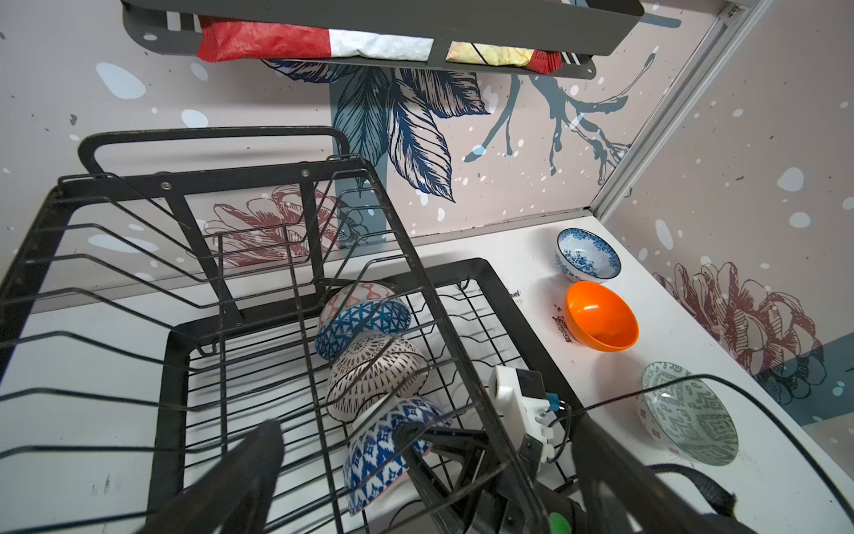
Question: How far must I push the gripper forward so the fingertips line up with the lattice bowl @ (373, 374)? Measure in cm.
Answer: 15.3 centimetres in the pointing direction.

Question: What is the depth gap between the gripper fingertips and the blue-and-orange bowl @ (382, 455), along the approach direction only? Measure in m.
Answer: I'd say 0.087 metres.

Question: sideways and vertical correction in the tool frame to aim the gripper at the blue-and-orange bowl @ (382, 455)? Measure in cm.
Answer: Move 3.5 centimetres to the left and 15.2 centimetres down.

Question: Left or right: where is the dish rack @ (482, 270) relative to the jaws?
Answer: Right, no doubt.

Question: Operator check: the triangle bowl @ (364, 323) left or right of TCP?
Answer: I'm going with left.

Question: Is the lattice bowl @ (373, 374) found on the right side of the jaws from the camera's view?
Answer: nope

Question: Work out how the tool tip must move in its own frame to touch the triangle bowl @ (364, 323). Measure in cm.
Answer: In the gripper's frame, the offset from the fingertips to the triangle bowl @ (364, 323) is 6.4 centimetres to the left, 11.1 centimetres down and 19.3 centimetres forward.

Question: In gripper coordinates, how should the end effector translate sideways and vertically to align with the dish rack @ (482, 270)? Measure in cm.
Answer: Aligning the claw with the dish rack @ (482, 270) in gripper coordinates takes 9.2 centimetres to the right and 14.3 centimetres down.

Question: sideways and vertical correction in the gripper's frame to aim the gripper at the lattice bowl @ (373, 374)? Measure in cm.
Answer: To center the lattice bowl @ (373, 374) on the tool axis, the gripper moves 5.0 centimetres to the left and 13.7 centimetres down.

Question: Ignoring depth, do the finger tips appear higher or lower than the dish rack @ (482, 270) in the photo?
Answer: In the photo, the finger tips appear lower than the dish rack @ (482, 270).

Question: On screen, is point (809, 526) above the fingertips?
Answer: Nope.

